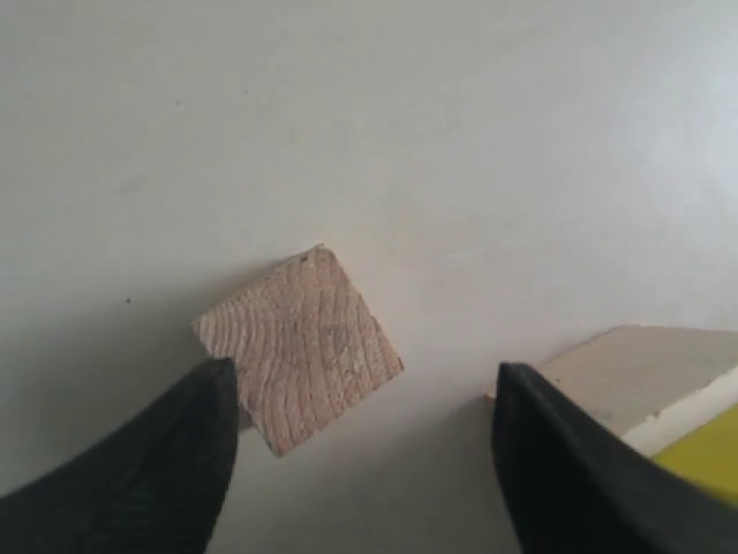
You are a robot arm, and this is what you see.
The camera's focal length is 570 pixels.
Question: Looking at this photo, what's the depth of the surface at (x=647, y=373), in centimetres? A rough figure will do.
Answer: 20 centimetres.

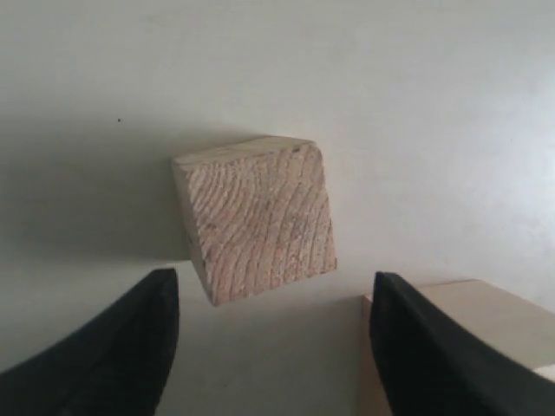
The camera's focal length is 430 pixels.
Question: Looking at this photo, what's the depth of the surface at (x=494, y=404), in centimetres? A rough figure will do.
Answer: 6 centimetres.

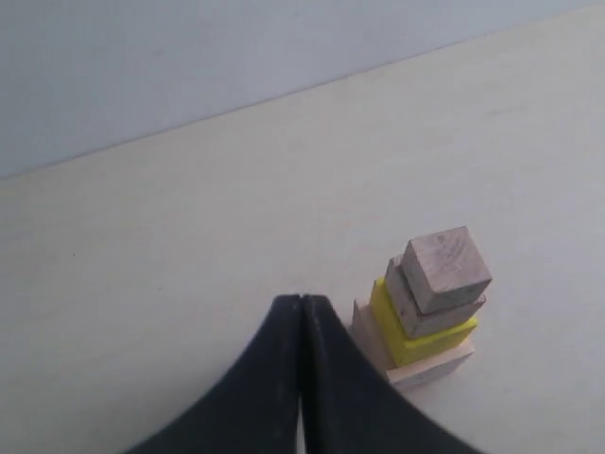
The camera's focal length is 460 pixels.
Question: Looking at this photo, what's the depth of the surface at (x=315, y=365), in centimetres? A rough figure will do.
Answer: 9 centimetres.

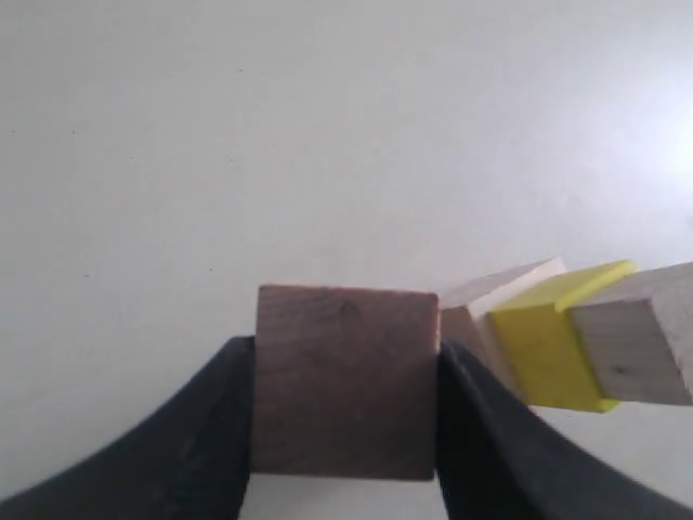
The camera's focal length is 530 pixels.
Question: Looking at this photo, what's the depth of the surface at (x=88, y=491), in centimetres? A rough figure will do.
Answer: 6 centimetres.

